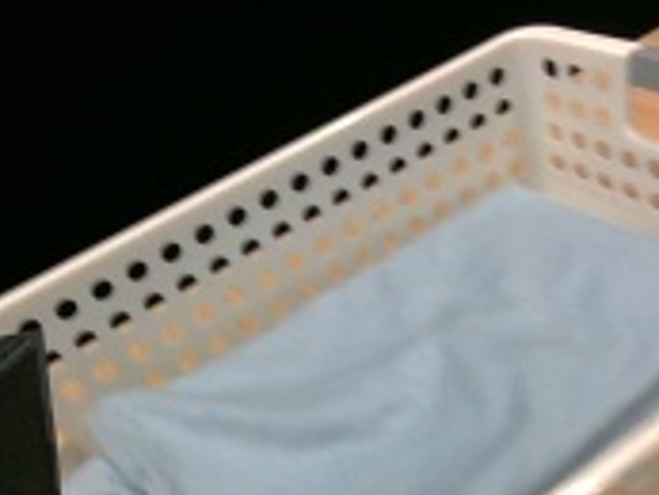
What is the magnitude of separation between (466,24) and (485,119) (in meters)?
0.845

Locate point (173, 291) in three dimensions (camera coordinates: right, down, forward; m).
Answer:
(-0.063, 0.018, 0.337)

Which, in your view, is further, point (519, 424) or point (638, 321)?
point (638, 321)

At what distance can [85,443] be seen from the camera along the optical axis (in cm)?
32.9

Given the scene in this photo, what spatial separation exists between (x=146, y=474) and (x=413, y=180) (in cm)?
17.8

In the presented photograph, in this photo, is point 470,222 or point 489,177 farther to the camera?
point 489,177

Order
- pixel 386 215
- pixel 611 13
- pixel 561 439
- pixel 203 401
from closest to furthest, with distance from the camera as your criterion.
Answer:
pixel 561 439 → pixel 203 401 → pixel 386 215 → pixel 611 13

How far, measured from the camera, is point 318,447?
0.267m

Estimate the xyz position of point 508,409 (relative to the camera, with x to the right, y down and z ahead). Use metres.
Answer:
(0.054, 0.049, 0.245)

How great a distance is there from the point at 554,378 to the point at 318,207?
0.149 m

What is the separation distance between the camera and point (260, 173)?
343 mm

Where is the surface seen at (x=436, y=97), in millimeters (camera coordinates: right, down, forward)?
(47, -66, 371)

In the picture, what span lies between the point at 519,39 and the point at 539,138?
0.048m

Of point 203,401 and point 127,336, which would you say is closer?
point 203,401

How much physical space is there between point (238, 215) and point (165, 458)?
11.1 centimetres

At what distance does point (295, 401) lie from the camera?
284 mm

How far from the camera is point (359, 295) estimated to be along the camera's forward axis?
33.7cm

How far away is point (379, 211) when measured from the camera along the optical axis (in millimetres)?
373

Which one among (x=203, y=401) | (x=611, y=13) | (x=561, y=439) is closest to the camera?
(x=561, y=439)

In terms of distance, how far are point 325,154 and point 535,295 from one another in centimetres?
11.2

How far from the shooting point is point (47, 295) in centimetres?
31.6

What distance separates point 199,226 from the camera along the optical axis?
1.114ft

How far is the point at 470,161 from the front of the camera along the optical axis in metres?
0.390
